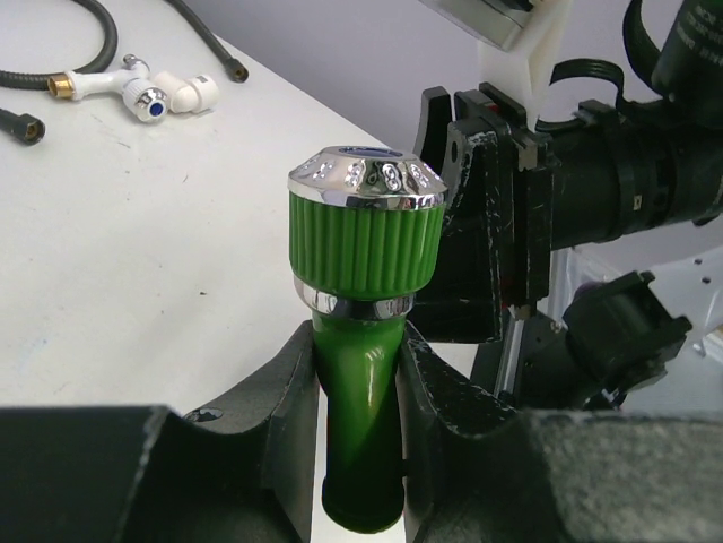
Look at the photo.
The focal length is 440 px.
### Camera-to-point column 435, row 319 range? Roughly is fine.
around 21 cm

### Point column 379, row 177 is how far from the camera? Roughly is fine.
around 10 cm

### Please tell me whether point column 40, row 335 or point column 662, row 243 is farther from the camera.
point column 662, row 243

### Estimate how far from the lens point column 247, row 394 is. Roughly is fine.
around 9 cm

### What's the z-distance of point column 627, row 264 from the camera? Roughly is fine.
around 69 cm

